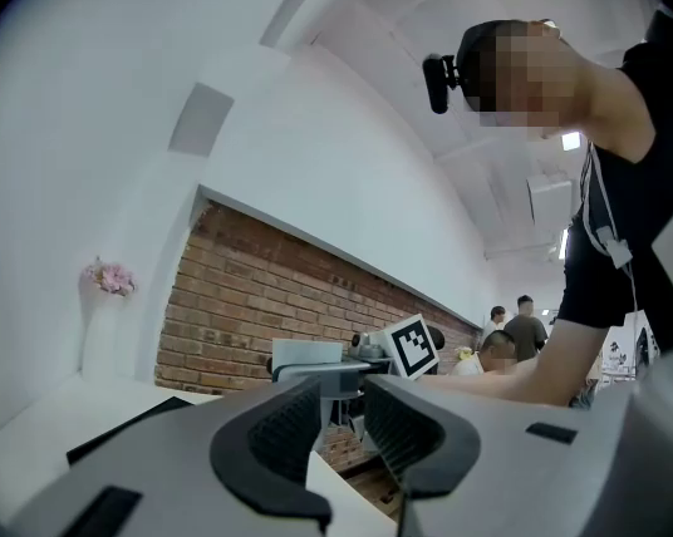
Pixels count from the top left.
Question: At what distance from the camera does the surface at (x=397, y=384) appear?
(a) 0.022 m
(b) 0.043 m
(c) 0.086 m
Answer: (c) 0.086 m

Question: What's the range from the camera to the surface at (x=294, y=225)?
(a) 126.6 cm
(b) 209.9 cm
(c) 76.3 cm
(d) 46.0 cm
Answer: (c) 76.3 cm

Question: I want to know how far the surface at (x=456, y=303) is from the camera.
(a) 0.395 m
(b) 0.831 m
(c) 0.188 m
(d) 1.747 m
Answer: (d) 1.747 m

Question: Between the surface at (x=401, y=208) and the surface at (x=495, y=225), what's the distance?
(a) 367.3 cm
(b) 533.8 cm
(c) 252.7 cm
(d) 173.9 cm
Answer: (c) 252.7 cm

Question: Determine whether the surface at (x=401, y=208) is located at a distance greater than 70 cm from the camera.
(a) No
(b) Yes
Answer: (b) Yes

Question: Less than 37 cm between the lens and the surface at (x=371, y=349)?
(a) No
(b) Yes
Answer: (b) Yes

